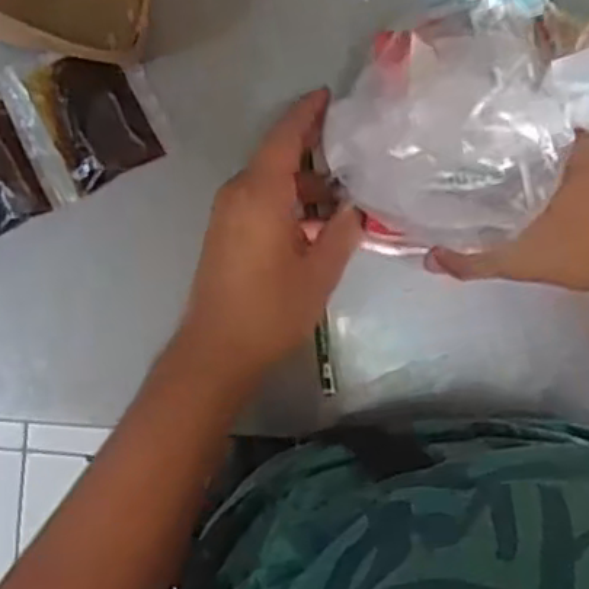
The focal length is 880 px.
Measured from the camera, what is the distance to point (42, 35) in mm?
495

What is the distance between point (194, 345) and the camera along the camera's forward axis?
1.334 feet

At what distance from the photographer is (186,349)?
16.01 inches

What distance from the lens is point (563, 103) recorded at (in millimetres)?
393

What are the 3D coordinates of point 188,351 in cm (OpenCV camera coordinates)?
(-5.0, 2.6, 40.5)

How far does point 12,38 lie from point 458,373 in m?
0.327

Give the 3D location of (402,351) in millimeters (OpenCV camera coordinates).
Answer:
(61, 32, 529)

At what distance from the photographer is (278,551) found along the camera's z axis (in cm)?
39.2

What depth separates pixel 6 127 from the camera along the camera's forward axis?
498mm

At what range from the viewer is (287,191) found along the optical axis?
1.410 ft

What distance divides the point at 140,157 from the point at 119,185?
0.068 ft

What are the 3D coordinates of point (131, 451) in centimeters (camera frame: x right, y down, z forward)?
(-7.2, 6.8, 38.4)

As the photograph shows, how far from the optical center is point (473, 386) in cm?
52.8

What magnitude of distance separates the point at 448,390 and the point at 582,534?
0.195 m

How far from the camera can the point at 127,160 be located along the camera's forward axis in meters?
0.500

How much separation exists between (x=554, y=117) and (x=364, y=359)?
0.192 meters

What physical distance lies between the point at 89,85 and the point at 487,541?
32.8cm

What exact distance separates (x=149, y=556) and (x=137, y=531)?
0.012 m
